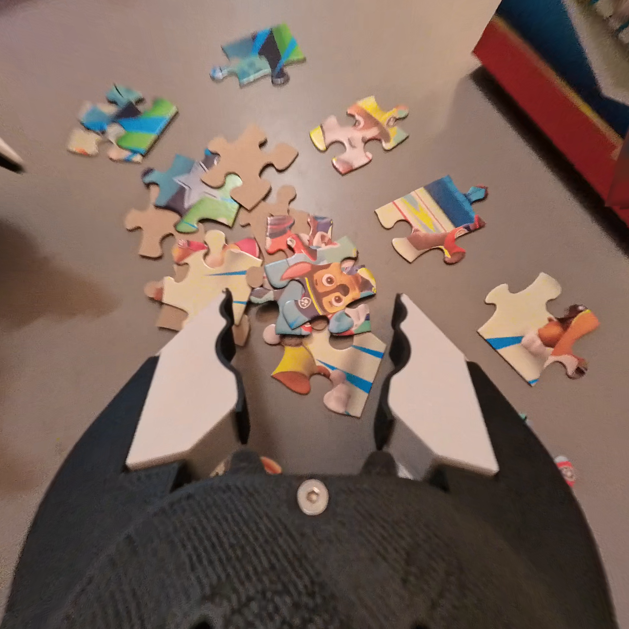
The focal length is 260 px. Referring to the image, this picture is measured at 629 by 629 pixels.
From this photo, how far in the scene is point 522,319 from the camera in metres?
0.161

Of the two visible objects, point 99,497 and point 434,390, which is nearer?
point 99,497

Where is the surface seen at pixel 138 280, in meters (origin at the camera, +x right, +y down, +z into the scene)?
(-0.117, -0.023, 0.175)

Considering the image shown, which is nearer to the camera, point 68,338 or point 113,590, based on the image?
point 113,590

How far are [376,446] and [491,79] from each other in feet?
0.902

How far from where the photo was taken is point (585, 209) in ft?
0.573

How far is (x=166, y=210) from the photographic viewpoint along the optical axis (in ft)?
0.607

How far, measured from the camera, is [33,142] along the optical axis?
20.1 centimetres

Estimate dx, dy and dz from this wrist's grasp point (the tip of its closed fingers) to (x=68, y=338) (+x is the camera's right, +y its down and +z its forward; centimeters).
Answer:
(-15.6, 3.0, 1.5)

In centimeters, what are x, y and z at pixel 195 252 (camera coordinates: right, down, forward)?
(-8.0, -4.2, 17.6)

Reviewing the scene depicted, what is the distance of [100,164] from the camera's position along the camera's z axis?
19.6cm

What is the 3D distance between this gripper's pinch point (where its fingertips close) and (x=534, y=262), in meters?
0.143

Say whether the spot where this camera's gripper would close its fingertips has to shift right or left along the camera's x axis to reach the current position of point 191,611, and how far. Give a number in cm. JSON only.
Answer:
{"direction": "left", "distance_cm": 1.8}

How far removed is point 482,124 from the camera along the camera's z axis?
19.2 cm

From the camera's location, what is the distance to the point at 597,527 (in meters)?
0.137

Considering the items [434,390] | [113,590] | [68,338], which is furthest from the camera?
[68,338]

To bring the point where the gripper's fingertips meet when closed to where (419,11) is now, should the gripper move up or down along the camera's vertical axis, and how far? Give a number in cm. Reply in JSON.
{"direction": "up", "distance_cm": 23.4}

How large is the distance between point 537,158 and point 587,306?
0.352ft

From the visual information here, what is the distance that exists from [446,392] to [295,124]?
21.2 centimetres

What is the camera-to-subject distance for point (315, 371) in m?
0.159

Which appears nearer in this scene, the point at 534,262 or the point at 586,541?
the point at 586,541

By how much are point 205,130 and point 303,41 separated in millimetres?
112

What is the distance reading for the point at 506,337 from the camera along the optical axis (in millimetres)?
159

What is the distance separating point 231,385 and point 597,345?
0.208m

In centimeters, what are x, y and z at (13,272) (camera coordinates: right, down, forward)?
(-20.4, -2.8, 17.9)

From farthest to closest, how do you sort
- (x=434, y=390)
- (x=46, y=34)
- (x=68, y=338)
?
(x=46, y=34), (x=68, y=338), (x=434, y=390)

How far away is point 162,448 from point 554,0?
285 mm
